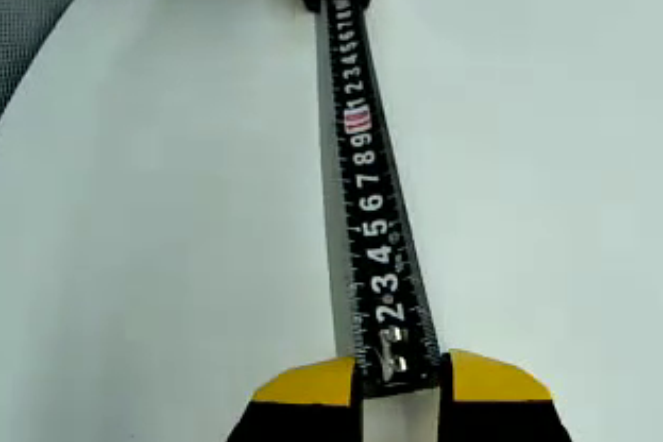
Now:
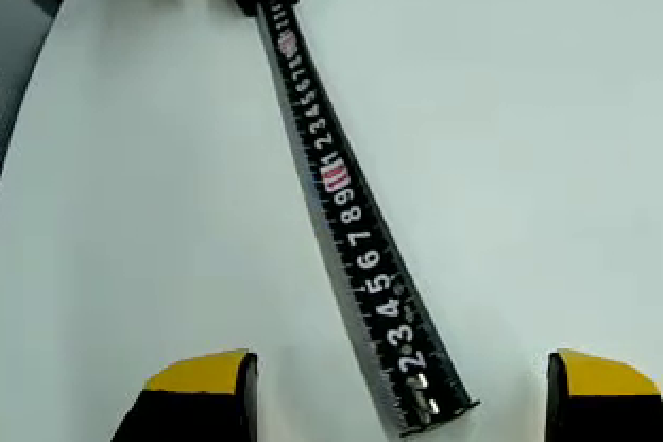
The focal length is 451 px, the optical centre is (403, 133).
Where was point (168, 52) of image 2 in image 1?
[212, 25]
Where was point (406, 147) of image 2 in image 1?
[458, 207]
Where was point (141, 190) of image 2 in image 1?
[143, 177]
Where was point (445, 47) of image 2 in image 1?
[520, 97]
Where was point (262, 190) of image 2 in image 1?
[280, 216]
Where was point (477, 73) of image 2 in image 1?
[551, 136]
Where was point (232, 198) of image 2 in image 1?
[243, 217]
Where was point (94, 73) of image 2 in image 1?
[127, 28]
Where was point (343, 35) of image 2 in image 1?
[410, 55]
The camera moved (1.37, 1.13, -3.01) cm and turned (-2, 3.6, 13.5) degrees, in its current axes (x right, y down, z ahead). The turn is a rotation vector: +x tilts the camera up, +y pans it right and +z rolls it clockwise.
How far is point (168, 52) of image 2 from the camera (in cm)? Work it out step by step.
Match in image 1: (212, 25)
Lens distortion: too large to triangulate
Estimated depth: about 25.6 cm
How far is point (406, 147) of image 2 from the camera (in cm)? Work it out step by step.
Match in image 1: (458, 207)
Lens distortion: small
Without the rotation = (458, 207) rotated by (2, -3.6, -13.5) degrees = (443, 179)
Shift in x = 443 - 406 = 37 px
Pixels from centre = 443 - 403 = 40 px
Depth = (focal length * move right - pixels from centre * move ahead) / shift = (451 * 1.37 - 40 * (-3.01)) / 37 = (617.87 - (-120.4)) / 37 = 738.27 / 37 = 20.0 cm
